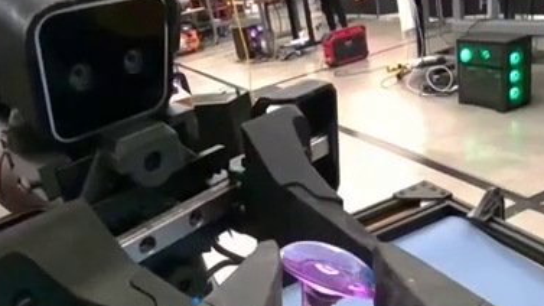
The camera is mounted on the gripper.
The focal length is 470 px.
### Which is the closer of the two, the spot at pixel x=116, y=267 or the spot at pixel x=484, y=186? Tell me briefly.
Closer: the spot at pixel x=116, y=267

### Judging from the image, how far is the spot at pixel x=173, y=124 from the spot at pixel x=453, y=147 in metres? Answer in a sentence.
I'd say 3.00 m.

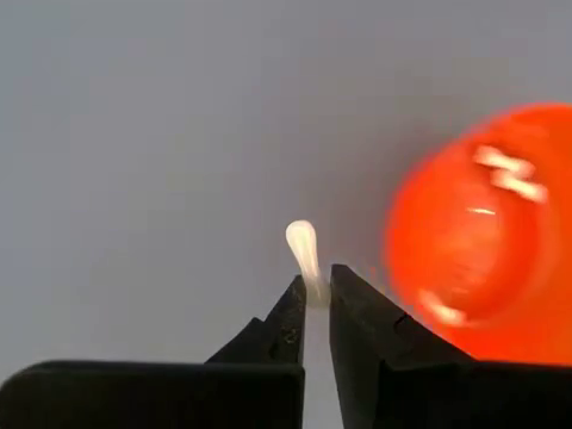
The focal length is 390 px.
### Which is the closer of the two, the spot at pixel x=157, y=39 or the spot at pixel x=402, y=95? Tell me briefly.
Closer: the spot at pixel x=157, y=39

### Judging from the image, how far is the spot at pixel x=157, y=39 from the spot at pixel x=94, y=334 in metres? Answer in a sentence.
I'd say 0.13 m.

